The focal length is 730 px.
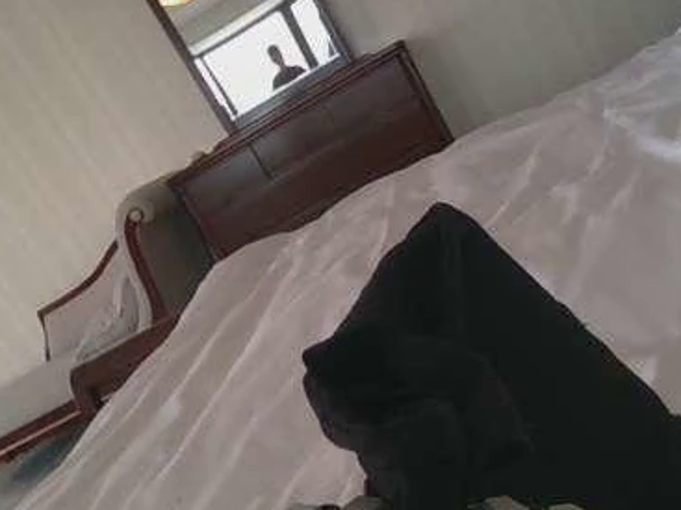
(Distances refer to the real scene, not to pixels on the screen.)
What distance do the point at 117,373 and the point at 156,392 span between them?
36.24 inches

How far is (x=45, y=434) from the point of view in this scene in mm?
3361

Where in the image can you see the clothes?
(438, 375)

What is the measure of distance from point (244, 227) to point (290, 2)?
1043mm

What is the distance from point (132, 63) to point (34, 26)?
18.79 inches

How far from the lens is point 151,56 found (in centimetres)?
356.6

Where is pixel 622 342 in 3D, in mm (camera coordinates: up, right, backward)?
(-61, 196, -492)

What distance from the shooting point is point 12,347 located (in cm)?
404.9

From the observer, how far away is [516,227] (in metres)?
0.800

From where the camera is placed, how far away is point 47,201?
149.99 inches

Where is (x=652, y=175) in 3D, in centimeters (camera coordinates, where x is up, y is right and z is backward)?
(8.2, 32.3, -74.5)

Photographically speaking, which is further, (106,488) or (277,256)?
(277,256)

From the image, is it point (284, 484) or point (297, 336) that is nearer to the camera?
point (284, 484)

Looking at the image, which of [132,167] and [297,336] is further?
[132,167]

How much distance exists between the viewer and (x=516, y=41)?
3.382 m

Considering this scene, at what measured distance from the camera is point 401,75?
2.999m

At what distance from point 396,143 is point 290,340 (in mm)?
2305

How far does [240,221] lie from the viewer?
3236mm
